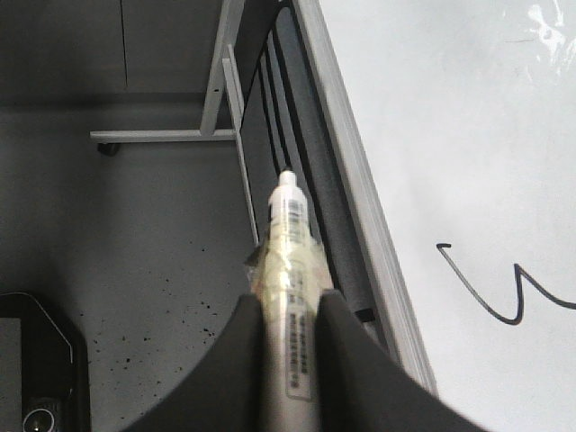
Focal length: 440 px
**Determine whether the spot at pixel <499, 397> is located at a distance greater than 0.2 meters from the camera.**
yep

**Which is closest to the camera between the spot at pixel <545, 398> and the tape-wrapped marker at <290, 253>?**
the tape-wrapped marker at <290, 253>

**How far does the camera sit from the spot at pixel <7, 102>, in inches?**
44.4 inches

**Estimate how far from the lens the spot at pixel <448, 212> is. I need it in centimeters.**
29.6 centimeters

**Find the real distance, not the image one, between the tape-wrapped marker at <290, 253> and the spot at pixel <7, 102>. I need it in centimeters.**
126.3 centimeters

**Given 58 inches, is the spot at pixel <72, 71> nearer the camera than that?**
yep

